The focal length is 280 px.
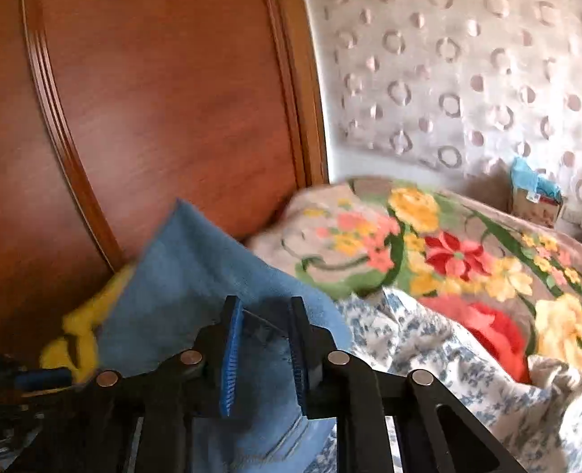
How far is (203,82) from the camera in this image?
55.0cm

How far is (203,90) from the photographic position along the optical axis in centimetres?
55.5

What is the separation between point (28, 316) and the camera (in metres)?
0.356

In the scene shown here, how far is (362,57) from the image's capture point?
1367 mm

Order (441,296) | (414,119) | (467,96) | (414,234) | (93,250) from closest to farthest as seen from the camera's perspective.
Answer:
(93,250) → (441,296) → (414,234) → (467,96) → (414,119)

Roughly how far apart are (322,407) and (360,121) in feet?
5.825

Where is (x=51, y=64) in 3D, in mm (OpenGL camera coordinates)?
(-400, 307, -286)

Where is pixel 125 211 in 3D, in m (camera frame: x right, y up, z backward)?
(-0.327, 0.052, -0.493)

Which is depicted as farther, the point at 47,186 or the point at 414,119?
the point at 414,119

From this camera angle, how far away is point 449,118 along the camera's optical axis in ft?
4.149

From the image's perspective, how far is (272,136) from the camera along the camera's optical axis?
30.19 inches

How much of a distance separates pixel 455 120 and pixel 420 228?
3.042 feet

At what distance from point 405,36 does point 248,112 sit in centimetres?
115.3

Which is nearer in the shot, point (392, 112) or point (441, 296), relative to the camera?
point (441, 296)

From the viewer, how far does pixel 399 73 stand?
51.11 inches

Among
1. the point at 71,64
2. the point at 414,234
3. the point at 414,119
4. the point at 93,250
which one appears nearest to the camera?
the point at 71,64

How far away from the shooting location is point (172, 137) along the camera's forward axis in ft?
1.750

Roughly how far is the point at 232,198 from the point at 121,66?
42.5cm

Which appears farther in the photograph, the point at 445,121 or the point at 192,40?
the point at 445,121

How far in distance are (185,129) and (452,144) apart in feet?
4.604

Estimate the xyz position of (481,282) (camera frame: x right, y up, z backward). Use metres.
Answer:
(0.490, -0.110, -0.598)

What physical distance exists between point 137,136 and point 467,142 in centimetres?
153.3

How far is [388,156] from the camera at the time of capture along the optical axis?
1.627 meters
